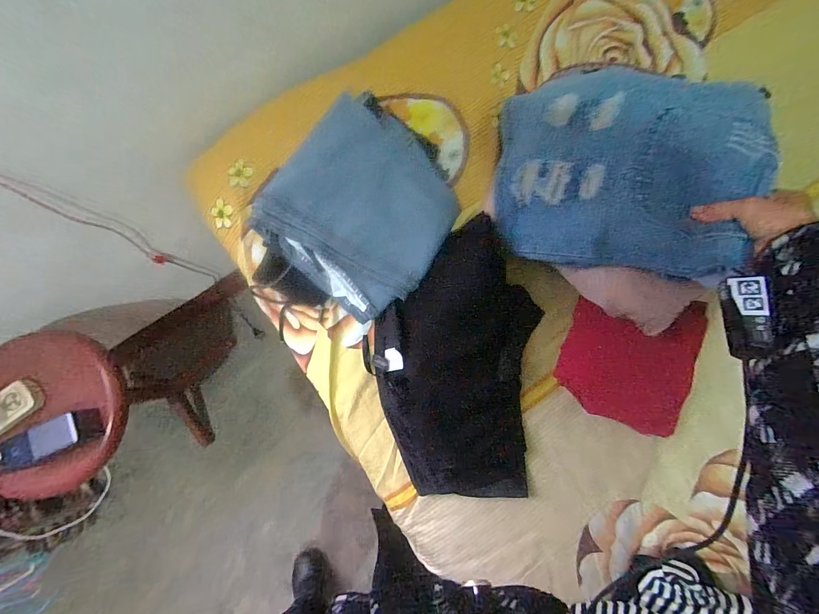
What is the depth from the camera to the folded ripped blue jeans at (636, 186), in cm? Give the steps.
Edge pixels: (494, 173), (778, 173)
Physical size across the line of sight ~ 33.8 cm
Size in pixels = 778 - 494 = 284 px
Focal length ~ 360 px
Distance = focal length * physical size / size in pixels = 360 * 33.8 / 284 = 42.8 cm
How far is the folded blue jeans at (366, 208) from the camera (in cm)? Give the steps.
Edge pixels: (296, 150), (431, 266)
Physical size across the line of sight ~ 24.4 cm
Size in pixels = sqrt((431 - 296)**2 + (266 - 150)**2) = 178 px
Distance = focal length * physical size / size in pixels = 360 * 24.4 / 178 = 49.3 cm
